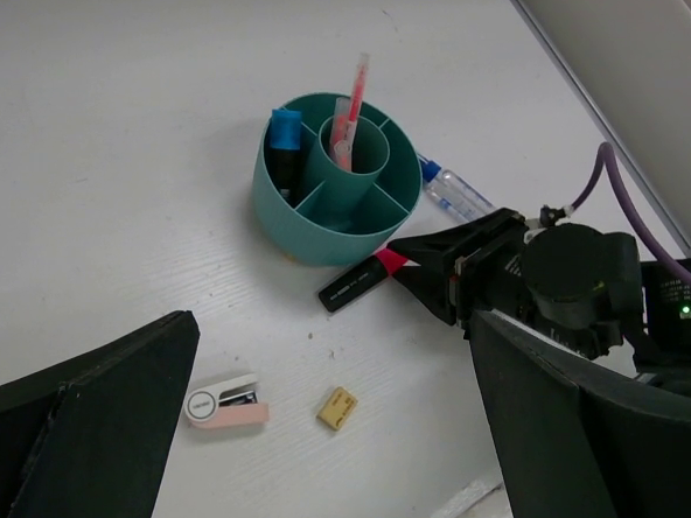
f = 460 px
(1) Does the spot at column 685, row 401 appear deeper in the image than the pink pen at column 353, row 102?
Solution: No
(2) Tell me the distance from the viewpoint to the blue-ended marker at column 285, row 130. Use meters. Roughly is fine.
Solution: Depth: 0.39 meters.
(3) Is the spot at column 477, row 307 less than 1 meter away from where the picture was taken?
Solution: Yes
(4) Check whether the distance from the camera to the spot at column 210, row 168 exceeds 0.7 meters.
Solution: No
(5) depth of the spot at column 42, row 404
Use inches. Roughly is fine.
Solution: The spot at column 42, row 404 sits about 3 inches away.
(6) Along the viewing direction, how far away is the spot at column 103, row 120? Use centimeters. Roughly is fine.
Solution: I'd say 44 centimeters.
